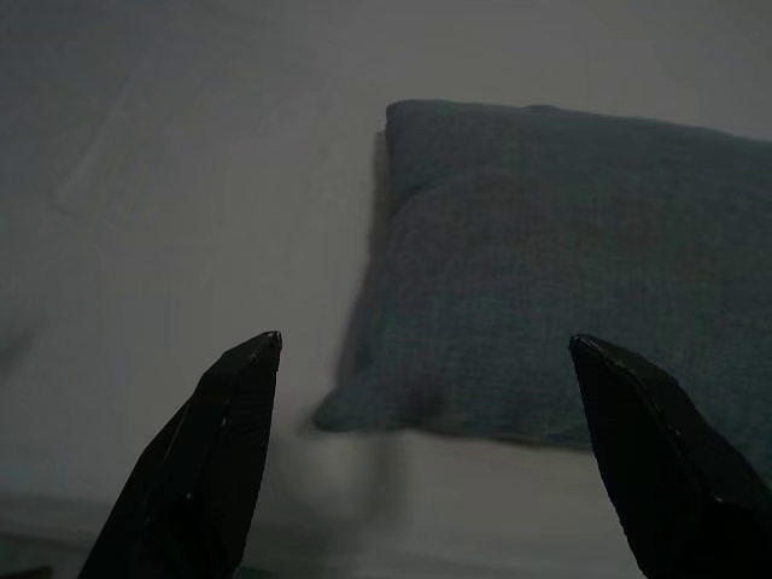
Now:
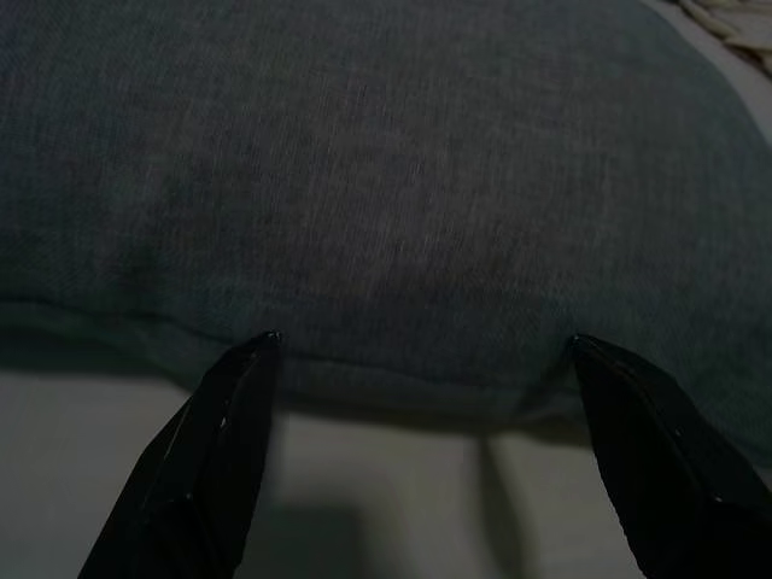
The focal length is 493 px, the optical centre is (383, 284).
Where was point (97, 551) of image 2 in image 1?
on the gripper
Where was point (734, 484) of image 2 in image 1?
on the gripper
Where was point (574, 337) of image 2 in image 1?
on the gripper
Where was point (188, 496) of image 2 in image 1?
on the gripper
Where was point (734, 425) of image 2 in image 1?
out of view
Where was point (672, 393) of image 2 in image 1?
on the gripper
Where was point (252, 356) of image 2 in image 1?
on the gripper
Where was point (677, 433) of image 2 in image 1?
on the gripper
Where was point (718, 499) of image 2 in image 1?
on the gripper
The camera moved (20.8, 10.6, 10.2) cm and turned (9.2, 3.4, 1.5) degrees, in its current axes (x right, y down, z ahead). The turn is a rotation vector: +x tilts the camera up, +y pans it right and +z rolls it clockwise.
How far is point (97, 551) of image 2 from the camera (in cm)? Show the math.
Match in image 1: it moves with the camera, so can't triangulate
Depth by eye ≈ 6.1 cm
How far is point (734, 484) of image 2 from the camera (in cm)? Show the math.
Match in image 1: it moves with the camera, so can't triangulate
Depth by eye ≈ 6.6 cm
